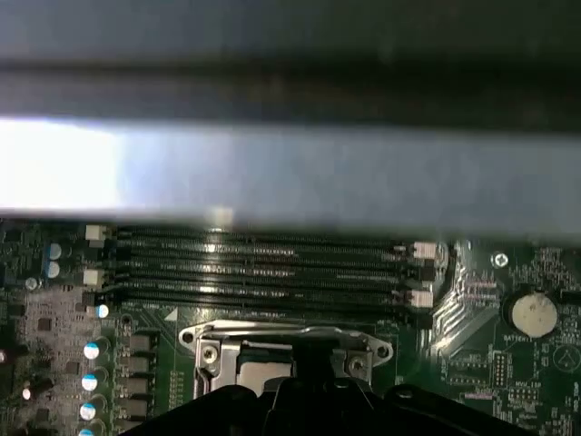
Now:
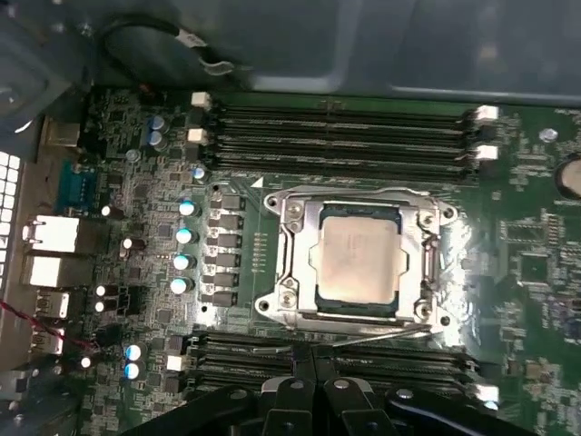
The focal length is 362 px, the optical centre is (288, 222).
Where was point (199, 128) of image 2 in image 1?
[95, 268]
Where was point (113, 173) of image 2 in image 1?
[13, 302]
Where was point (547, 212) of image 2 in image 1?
[495, 348]
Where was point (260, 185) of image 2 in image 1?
[174, 318]
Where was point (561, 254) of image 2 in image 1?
[508, 397]
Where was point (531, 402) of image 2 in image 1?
out of view
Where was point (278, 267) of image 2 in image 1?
hidden
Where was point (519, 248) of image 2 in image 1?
[462, 390]
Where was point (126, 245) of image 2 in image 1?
[25, 395]
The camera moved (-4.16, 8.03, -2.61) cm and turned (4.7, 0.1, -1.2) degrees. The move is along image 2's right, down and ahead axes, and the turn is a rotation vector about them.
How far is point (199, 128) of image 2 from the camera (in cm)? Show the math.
Match in image 1: (95, 268)
Lens distortion: small
With the camera's turn undone = (95, 268) rotated by (-4.7, -0.1, 1.2) degrees = (90, 294)
Disparity in y = 294 − 128 = 166 px
Pixels from centre = 294 − 222 = 72 px
Depth = (focal length × move down − pixels from centre × move ahead) ÷ disparity = (362 × 8.03 − 72 × (-2.61)) ÷ 166 = (2906.86 − (-187.92)) ÷ 166 = 3094.78 ÷ 166 = 18.6 cm
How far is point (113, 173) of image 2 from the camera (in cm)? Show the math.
Match in image 1: (13, 302)
Lens distortion: small
With the camera's turn undone = (13, 302) rotated by (-4.7, -0.1, 1.2) degrees = (4, 328)
Disparity in y = 328 − 173 = 155 px
Pixels from centre = 328 − 222 = 106 px
Depth = (focal length × move down − pixels from centre × move ahead) ÷ disparity = (362 × 8.03 − 106 × (-2.61)) ÷ 155 = (2906.86 − (-276.66)) ÷ 155 = 3183.52 ÷ 155 = 20.5 cm
